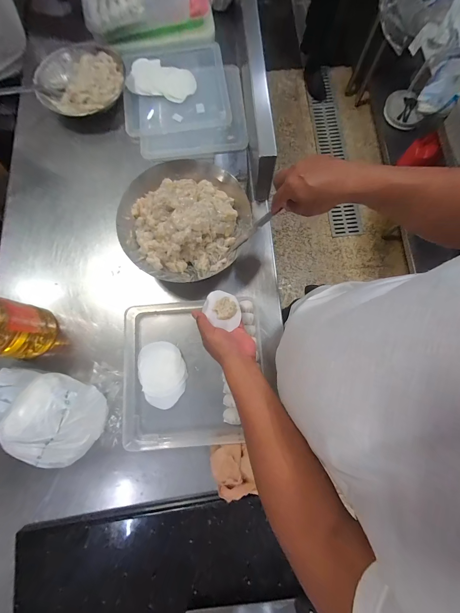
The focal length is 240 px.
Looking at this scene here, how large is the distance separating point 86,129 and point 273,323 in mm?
766

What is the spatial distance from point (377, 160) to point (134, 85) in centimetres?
160.3

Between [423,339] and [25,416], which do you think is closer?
[423,339]

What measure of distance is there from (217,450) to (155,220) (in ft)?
1.67

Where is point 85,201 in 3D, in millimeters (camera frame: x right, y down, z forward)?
(-390, -282, 639)

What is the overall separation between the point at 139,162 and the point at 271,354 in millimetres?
629

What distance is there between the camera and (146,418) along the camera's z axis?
1.671 feet

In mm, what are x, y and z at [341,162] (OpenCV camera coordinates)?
(167, -215, 354)

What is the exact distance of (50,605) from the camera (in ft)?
1.43

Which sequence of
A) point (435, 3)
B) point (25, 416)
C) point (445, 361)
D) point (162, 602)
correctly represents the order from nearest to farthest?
1. point (445, 361)
2. point (25, 416)
3. point (162, 602)
4. point (435, 3)

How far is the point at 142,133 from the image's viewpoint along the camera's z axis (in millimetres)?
658

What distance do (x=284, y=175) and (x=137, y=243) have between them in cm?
34.2

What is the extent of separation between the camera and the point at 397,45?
1.15 metres

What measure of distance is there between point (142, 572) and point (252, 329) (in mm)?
498

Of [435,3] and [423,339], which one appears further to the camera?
[435,3]

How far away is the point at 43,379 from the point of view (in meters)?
0.44

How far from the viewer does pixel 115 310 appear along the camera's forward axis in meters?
0.57

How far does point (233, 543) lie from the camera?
0.45m

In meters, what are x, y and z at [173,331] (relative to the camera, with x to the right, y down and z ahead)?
(-0.131, 0.059, 0.554)

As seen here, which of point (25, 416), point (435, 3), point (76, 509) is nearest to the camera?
point (25, 416)

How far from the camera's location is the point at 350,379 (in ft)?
0.78

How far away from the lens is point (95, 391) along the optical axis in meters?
0.50

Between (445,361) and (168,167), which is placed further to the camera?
(168,167)
